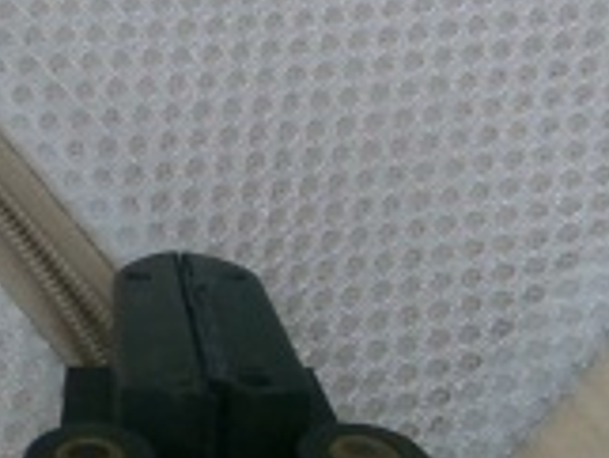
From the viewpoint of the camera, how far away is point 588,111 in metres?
0.116

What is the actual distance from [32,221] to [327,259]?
0.120ft

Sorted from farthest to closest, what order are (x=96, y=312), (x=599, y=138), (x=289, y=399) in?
(x=599, y=138) → (x=96, y=312) → (x=289, y=399)

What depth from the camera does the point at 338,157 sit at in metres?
0.108

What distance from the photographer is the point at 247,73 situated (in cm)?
10.8

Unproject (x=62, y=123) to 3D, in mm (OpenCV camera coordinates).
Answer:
(-30, -13, 101)

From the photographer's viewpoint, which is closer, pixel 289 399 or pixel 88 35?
pixel 289 399

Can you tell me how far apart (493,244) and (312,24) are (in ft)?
0.118

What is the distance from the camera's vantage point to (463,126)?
112 mm

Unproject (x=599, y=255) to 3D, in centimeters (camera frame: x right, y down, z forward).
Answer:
(4.0, 0.4, 12.8)

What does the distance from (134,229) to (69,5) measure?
0.125 feet

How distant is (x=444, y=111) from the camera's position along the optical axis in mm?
112

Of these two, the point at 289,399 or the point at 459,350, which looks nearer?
the point at 289,399

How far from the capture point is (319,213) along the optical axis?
10.6cm

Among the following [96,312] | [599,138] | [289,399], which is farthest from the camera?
[599,138]

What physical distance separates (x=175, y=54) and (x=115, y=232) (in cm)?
2.5

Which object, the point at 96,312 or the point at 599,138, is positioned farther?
the point at 599,138

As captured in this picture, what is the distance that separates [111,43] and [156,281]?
0.036 metres

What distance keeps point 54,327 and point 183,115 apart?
0.103 ft

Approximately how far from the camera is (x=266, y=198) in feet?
0.344

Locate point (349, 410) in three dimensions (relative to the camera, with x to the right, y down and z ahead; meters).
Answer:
(0.005, 0.022, 0.100)

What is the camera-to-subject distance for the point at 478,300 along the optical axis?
10.8 cm

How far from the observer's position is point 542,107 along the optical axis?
0.375ft
